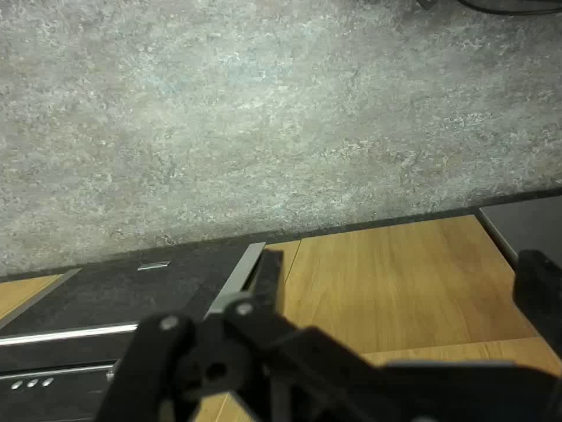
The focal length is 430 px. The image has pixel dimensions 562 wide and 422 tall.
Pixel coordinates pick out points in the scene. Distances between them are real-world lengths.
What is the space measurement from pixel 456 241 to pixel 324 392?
0.96 meters

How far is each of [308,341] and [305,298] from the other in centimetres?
77.5

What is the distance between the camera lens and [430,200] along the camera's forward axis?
119.2 cm

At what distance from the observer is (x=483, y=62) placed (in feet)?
3.46

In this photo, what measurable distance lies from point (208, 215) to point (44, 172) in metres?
0.53

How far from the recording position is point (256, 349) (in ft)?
0.33

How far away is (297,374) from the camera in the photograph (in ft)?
0.29

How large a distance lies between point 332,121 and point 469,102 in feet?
1.18

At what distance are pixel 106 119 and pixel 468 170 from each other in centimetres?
104.3

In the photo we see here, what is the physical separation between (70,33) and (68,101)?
0.19 m

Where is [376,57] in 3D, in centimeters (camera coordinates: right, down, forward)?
(24.9, -39.9, 109.9)

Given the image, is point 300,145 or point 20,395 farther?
point 300,145

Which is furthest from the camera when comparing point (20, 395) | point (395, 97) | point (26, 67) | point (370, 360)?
point (26, 67)

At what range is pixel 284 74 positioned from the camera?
45.37 inches

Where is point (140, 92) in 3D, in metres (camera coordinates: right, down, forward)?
(-0.392, -0.333, 1.245)

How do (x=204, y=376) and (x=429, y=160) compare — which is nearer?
(x=204, y=376)

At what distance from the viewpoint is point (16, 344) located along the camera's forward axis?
32.81 inches

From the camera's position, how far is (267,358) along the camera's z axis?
97 millimetres

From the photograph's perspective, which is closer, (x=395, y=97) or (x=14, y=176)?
(x=395, y=97)

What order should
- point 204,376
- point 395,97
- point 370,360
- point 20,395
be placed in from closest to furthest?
1. point 204,376
2. point 370,360
3. point 20,395
4. point 395,97

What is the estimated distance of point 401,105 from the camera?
3.691 feet

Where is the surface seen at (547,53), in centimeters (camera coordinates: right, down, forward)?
(66.0, -39.0, 101.6)

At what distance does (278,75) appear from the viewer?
1.16 m
